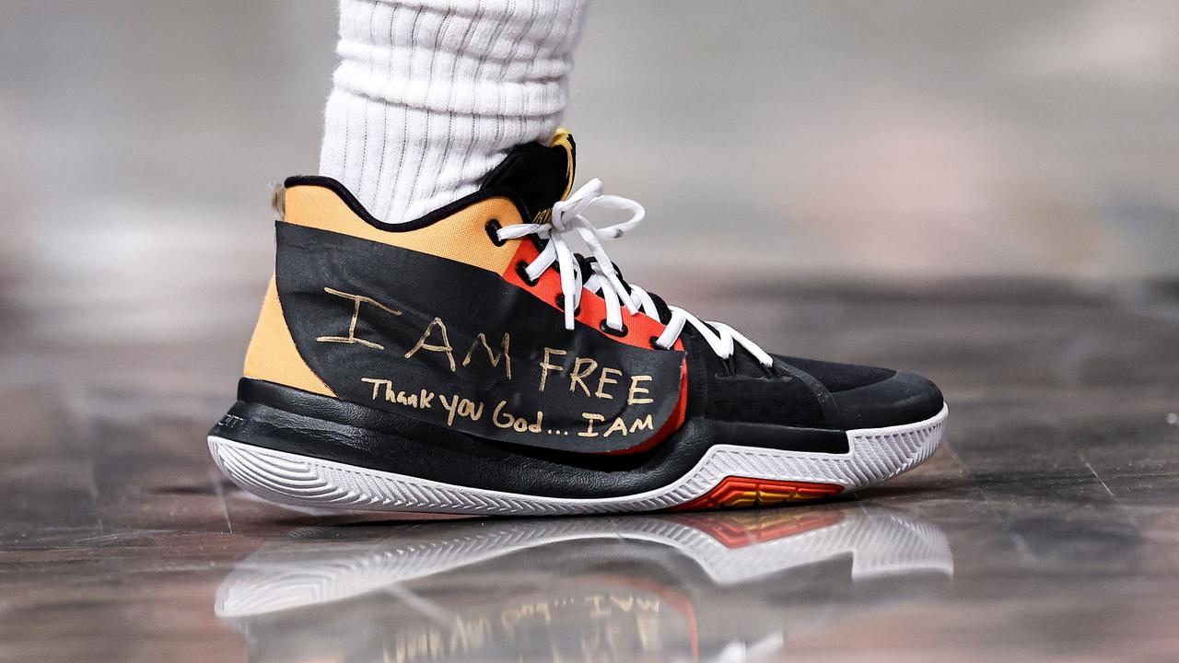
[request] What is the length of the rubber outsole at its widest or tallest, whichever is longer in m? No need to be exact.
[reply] Probably 0.30 m.
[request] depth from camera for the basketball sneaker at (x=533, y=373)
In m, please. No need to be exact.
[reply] I'd say 0.88 m.
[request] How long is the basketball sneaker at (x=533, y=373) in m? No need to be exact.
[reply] Somewhere around 0.29 m.
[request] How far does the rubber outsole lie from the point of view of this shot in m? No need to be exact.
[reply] It's 0.89 m away.
